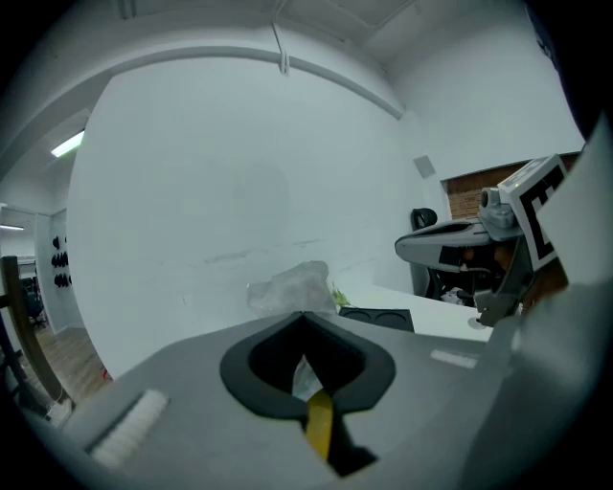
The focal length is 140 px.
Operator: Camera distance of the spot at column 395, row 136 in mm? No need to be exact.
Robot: roughly 948 millimetres
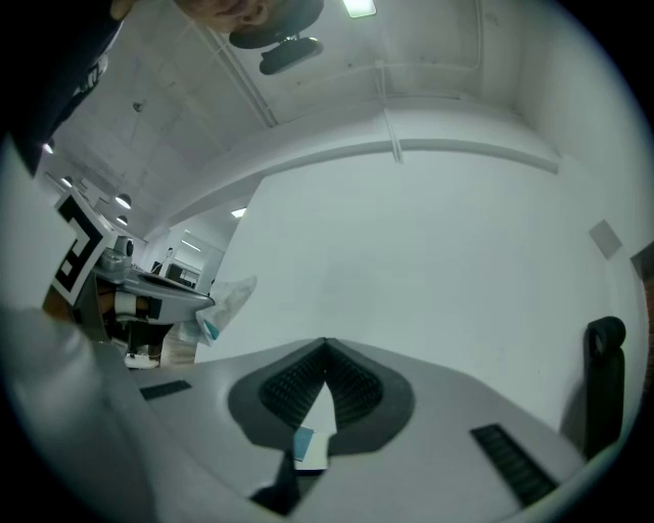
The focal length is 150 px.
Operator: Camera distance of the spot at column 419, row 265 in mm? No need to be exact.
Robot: roughly 490 millimetres
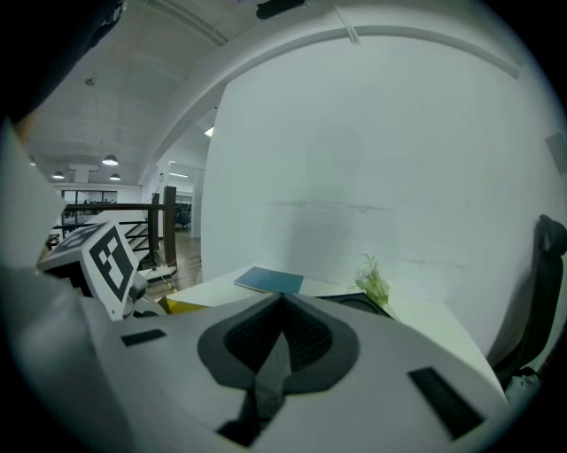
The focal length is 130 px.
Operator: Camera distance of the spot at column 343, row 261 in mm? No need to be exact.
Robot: roughly 449 millimetres
